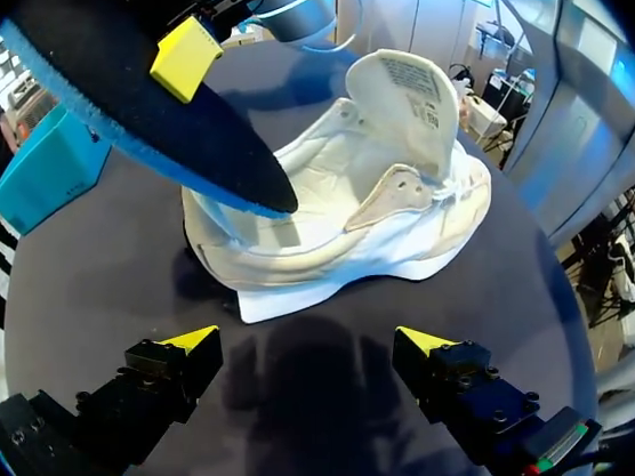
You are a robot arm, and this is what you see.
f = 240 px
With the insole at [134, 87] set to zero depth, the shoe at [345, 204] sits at 16.2 centimetres.
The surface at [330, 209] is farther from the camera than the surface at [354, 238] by 7.2 centimetres.
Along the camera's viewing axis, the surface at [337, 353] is 17.3 centimetres out.
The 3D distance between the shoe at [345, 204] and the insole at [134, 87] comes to 17.9 centimetres.
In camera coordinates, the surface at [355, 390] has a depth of 15.7 centimetres.
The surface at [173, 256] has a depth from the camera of 21.3 centimetres.
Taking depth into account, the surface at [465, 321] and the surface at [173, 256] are 29.1 centimetres apart.
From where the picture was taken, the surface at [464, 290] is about 19.9 centimetres away.
